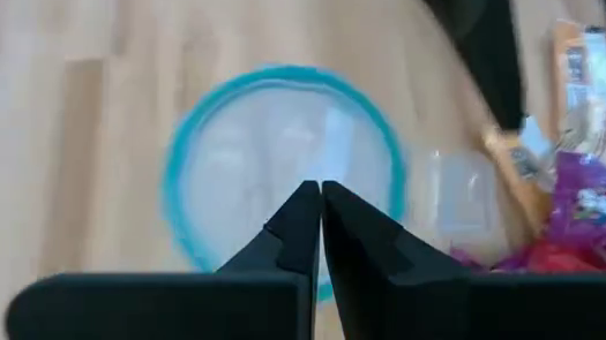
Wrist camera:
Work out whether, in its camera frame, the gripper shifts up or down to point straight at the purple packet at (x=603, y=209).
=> Down
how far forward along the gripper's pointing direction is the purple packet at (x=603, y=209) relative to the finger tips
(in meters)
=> Approx. 0.078 m
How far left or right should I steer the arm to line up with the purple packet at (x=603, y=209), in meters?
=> Right by 0.159 m
